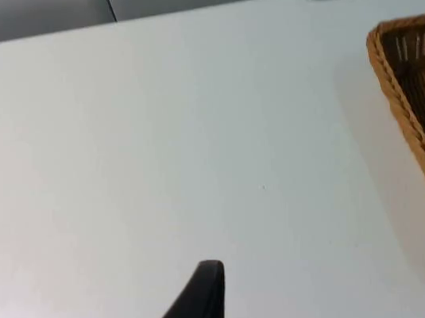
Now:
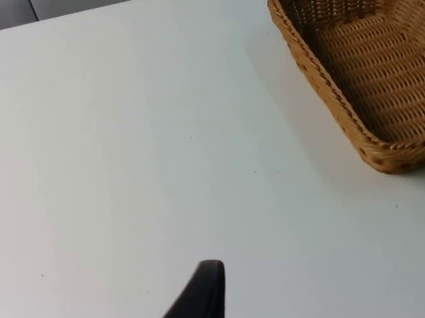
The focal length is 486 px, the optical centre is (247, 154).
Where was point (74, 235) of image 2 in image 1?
[137, 297]
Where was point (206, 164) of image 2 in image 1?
[280, 228]
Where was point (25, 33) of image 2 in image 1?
[102, 38]
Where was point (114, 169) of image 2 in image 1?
[183, 220]
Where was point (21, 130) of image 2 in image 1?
[92, 159]
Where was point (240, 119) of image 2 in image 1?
[320, 174]
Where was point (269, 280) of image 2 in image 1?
out of view
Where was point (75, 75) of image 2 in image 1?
[150, 97]
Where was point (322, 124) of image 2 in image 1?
[413, 194]
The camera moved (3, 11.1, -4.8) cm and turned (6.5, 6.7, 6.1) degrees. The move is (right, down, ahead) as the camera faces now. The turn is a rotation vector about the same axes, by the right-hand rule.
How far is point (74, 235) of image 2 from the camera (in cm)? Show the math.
In image 1: (137, 297)
Lens distortion: small
With the camera's turn undone = (137, 297) rotated by (-6.5, -6.7, -6.1) degrees = (90, 380)
Shift in y = 380 - 235 = 145 px
Pixels from centre = 380 - 154 = 226 px
Depth = (focal length * move down - pixels from centre * move ahead) / shift = (486 * 11.1 - 226 * (-4.8)) / 145 = (5394.6 - (-1084.8)) / 145 = 6479.4 / 145 = 44.7 cm
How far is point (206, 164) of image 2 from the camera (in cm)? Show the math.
In image 1: (280, 228)
Lens distortion: small
With the camera's turn undone = (280, 228) rotated by (-6.5, -6.7, -6.1) degrees = (234, 284)
Shift in y = 284 - 164 = 120 px
Pixels from centre = 284 - 154 = 130 px
Depth = (focal length * move down - pixels from centre * move ahead) / shift = (486 * 11.1 - 130 * (-4.8)) / 120 = (5394.6 - (-624)) / 120 = 6018.6 / 120 = 50.2 cm
